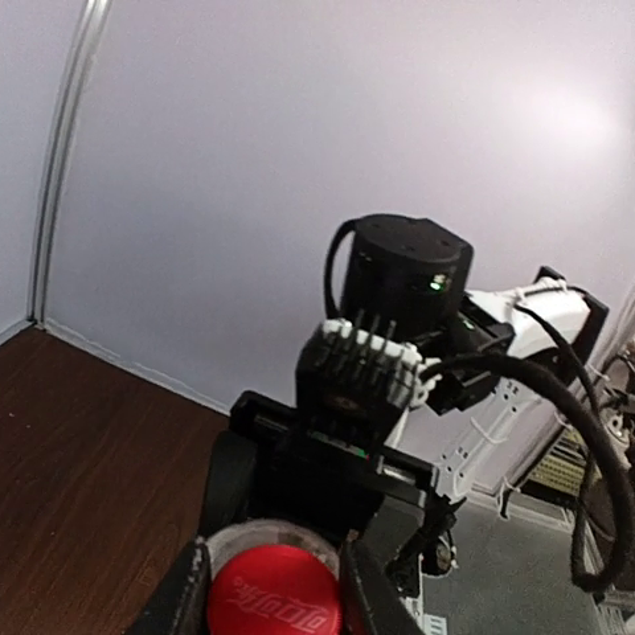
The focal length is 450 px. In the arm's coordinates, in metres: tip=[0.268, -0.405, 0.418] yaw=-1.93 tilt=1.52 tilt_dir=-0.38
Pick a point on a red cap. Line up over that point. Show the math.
Red cap: pixel (274, 589)
Going straight down, the gripper lands at: (274, 562)
Error right in the picture ≈ -0.001 m
Error up in the picture ≈ -0.009 m
Picture right, in the arm's axes = (cos(yaw), sin(yaw)) = (cos(-1.93), sin(-1.93)) = (-0.352, -0.936)
Picture up, in the arm's axes = (-sin(yaw), cos(yaw)) = (0.936, -0.352)
Move = error right × picture right + error up × picture up = -0.001 × (-0.352, -0.936) + (-0.009) × (0.936, -0.352) = (-0.008, 0.004) m
New position = tip + move = (0.268, -0.405) + (-0.008, 0.004) = (0.260, -0.401) m
Distance to move = √((-0.008)² + 0.004²) = 0.009 m
Lined up before the move (within 0.02 m)? 0.009 < 0.02, so yes
